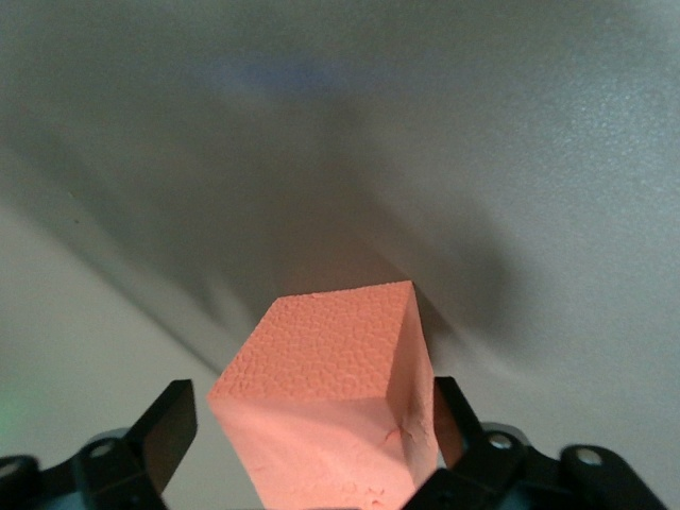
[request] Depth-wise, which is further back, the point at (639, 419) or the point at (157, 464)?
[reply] point at (639, 419)
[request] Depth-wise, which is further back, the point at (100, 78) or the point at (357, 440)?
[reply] point at (100, 78)
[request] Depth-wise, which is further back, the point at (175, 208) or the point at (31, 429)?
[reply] point at (31, 429)
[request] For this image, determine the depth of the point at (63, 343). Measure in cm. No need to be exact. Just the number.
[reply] 24
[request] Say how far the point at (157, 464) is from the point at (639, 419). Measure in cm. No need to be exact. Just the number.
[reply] 17
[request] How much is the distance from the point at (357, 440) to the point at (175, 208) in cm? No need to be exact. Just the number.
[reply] 12
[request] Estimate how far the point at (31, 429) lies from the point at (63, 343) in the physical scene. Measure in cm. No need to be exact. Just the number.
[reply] 11
